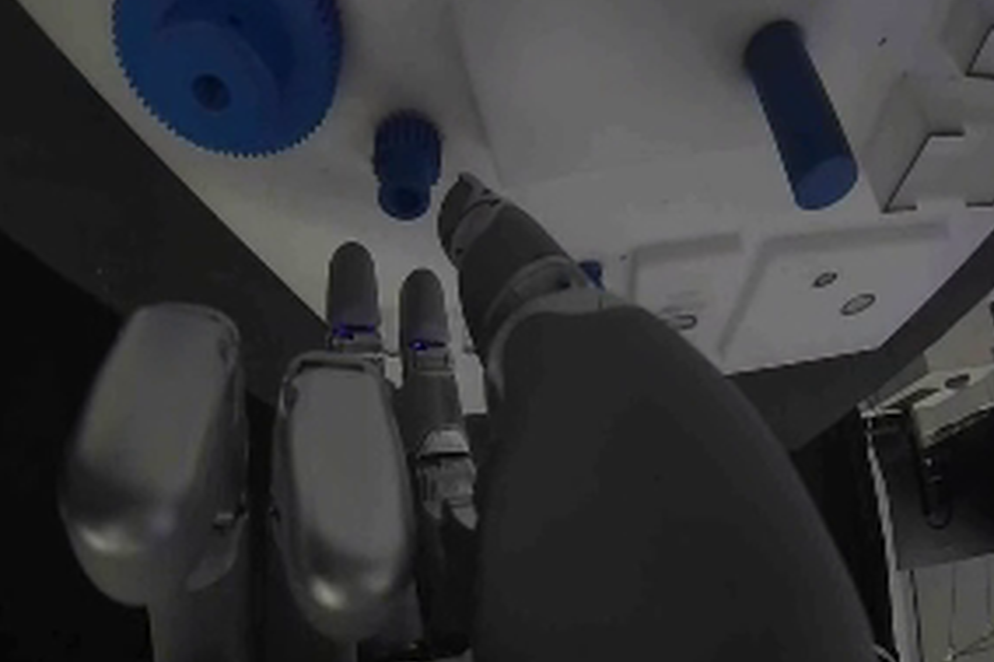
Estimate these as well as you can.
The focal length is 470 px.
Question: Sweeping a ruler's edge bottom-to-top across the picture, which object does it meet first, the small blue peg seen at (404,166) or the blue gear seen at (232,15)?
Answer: the small blue peg

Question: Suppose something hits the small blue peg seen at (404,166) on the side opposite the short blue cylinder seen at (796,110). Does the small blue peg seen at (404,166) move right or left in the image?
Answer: right

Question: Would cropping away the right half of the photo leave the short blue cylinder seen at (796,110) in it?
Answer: no

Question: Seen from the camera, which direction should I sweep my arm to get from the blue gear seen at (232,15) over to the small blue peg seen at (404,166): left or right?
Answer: right

